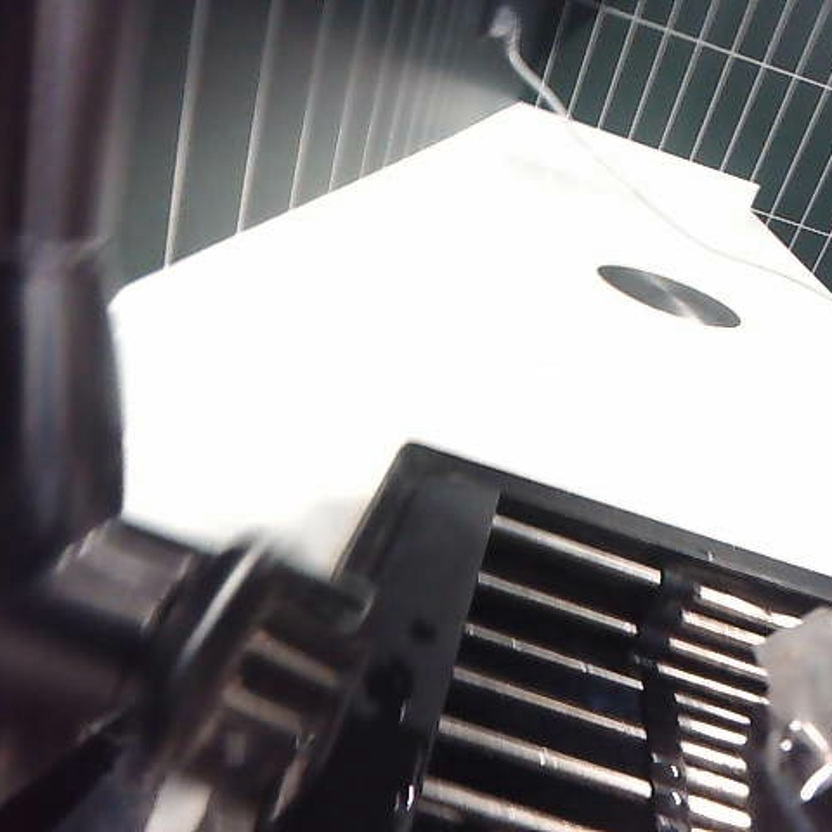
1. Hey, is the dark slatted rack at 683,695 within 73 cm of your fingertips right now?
Yes
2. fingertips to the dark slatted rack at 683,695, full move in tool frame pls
8.6 cm right, then 23.0 cm down, then 21.1 cm forward
